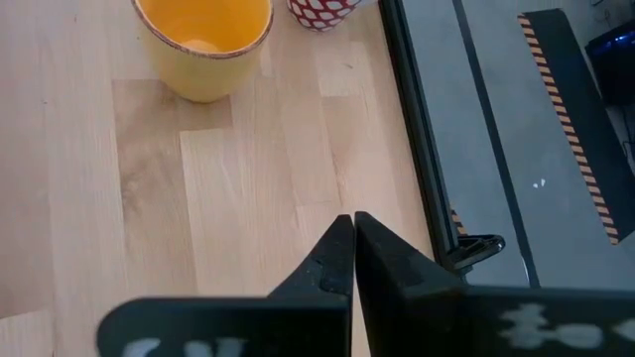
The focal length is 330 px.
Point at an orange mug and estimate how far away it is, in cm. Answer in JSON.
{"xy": [203, 35], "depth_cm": 28.3}
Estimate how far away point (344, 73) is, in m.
0.35
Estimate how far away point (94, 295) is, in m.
0.23
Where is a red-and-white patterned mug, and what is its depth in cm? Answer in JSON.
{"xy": [318, 14], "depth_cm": 31.6}
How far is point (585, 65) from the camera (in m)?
2.07
